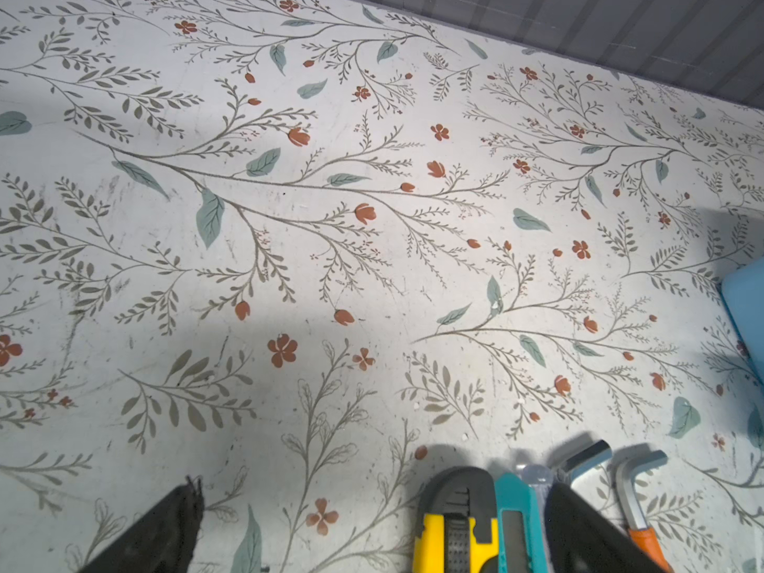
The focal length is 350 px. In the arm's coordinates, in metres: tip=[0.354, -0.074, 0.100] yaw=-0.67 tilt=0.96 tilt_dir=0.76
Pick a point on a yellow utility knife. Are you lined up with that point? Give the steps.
Yellow utility knife: at (456, 550)
Spot straight below the gripper: (330, 503)
Error right in the image ≈ 0.056 m
Error up in the image ≈ -0.018 m
Image right, in the arm's axes = (cos(yaw), sin(yaw)) = (cos(-0.67), sin(-0.67)) = (0.784, -0.621)
Image up, in the arm's axes = (-sin(yaw), cos(yaw)) = (0.621, 0.784)
Move = error right × image right + error up × image up = 0.056 × (0.784, -0.621) + (-0.018) × (0.621, 0.784) = (0.033, -0.049) m
Target = tip + move = (0.354, -0.074) + (0.033, -0.049) = (0.387, -0.123) m
Length of the move = √(0.033² + (-0.049)²) = 0.059 m
Lined up (within 0.02 m)? 0.059 ≥ 0.02, so no
